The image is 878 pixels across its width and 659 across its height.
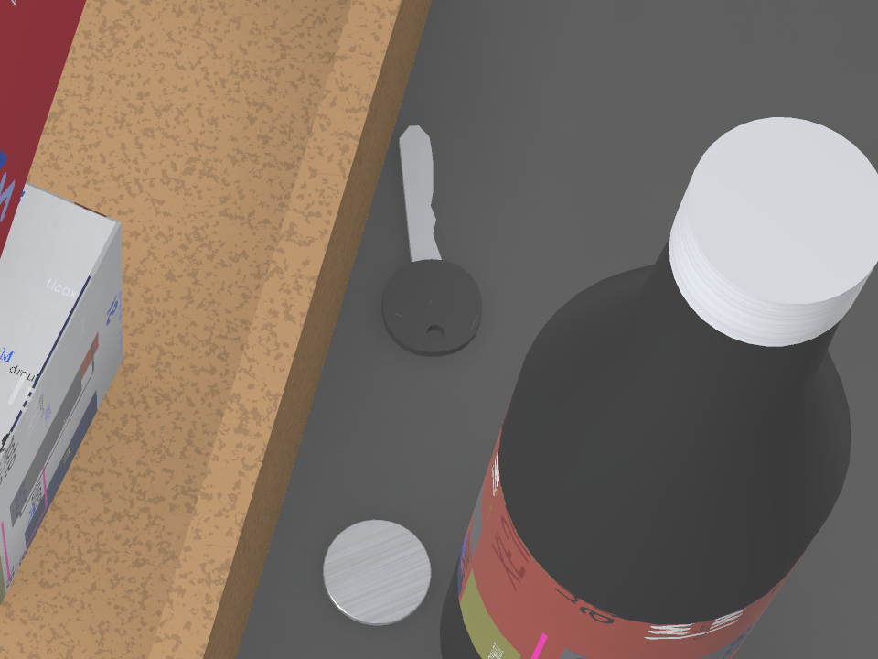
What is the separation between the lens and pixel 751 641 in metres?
0.66

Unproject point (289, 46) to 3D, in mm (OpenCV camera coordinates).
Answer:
(-35, -66, 702)

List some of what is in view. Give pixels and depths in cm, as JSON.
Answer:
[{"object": "key", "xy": [427, 276], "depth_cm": 68.4}, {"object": "coin", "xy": [377, 572], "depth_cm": 65.9}]

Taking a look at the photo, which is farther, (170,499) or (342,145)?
(170,499)

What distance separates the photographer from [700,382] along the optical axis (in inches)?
18.69

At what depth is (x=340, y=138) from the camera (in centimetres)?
56.6

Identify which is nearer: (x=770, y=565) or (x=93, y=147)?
(x=770, y=565)

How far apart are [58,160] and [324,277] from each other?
13.0 centimetres

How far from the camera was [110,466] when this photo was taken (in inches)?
26.02

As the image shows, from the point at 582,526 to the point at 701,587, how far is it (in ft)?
0.08

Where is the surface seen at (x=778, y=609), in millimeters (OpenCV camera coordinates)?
(75, 61, 666)

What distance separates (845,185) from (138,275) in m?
0.26

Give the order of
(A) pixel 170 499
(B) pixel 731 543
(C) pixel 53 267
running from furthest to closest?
1. (A) pixel 170 499
2. (C) pixel 53 267
3. (B) pixel 731 543

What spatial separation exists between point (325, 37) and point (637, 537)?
0.23m

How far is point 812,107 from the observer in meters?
0.71

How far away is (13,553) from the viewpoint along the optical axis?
2.085 feet

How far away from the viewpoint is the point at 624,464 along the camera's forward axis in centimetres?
50.3

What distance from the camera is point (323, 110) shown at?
568 millimetres
